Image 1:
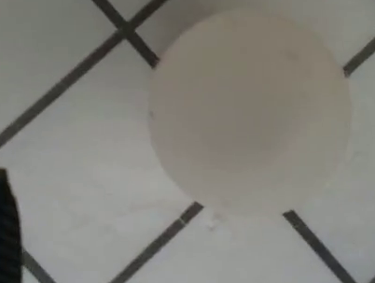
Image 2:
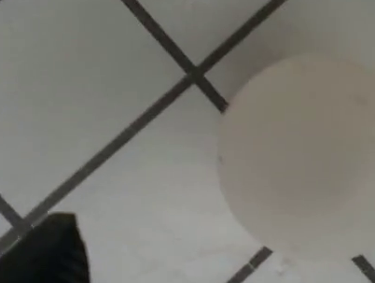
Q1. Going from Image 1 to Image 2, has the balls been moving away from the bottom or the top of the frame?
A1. The top

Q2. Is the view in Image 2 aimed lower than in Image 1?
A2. No

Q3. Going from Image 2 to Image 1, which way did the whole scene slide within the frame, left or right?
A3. Left

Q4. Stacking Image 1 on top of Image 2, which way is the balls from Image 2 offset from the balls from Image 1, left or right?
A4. Right

